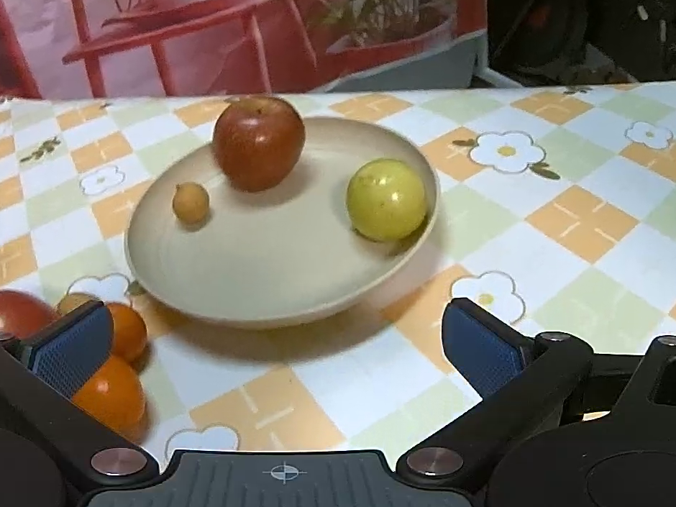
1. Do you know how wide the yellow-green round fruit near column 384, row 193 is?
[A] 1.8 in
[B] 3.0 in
[A] 1.8 in
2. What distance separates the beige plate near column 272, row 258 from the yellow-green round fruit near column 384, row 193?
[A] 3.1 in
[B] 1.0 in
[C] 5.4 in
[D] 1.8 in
[A] 3.1 in
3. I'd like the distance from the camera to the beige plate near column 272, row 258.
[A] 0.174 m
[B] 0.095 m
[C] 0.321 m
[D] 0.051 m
[C] 0.321 m
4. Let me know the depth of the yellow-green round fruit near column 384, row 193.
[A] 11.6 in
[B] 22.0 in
[A] 11.6 in
